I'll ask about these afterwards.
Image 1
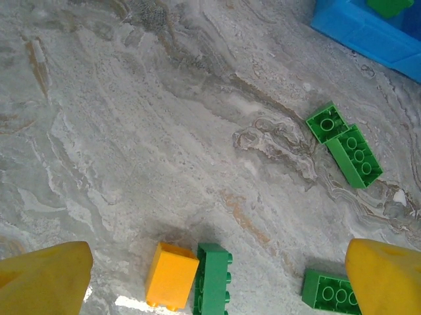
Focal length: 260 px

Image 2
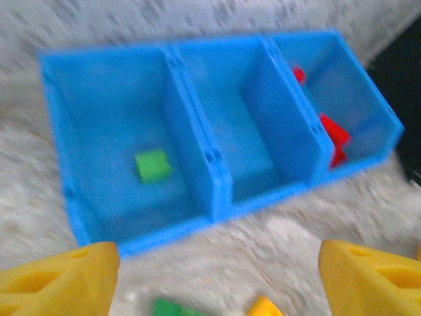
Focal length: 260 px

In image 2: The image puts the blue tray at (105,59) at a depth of 320 millimetres.
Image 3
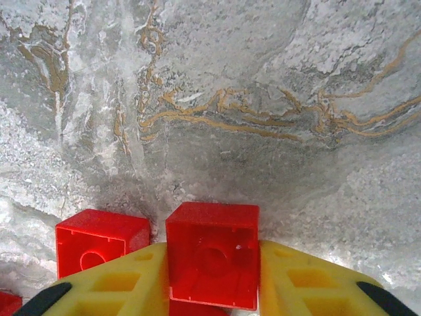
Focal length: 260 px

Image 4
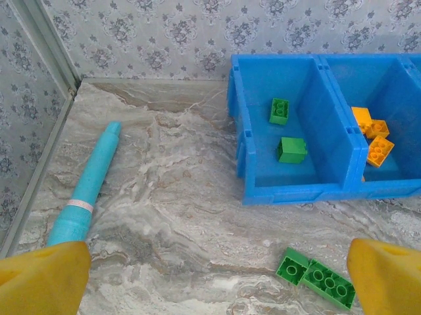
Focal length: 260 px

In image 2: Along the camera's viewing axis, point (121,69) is 345 millimetres out.
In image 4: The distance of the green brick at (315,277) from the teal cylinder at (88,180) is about 351 millimetres.
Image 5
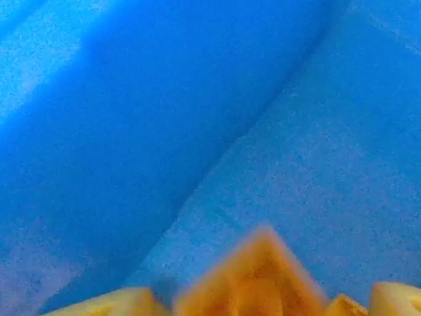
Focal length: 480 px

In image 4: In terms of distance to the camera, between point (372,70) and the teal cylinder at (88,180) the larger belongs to point (372,70).
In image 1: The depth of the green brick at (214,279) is 209 millimetres.
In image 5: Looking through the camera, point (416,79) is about 183 millimetres away.
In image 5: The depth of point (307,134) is 180 millimetres.
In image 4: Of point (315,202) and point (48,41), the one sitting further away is point (48,41).
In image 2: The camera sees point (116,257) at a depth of 93 millimetres.
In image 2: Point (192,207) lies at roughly 369 millimetres from the camera.
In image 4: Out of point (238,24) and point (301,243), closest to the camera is point (301,243).
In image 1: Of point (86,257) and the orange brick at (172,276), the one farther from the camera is the orange brick at (172,276).
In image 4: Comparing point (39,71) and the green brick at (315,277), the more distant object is point (39,71).
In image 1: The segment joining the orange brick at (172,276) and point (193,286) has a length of 41 millimetres.
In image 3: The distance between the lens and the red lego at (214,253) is 89 millimetres.
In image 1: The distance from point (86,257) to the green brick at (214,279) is 141 millimetres.
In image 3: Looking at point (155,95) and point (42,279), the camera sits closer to point (155,95).
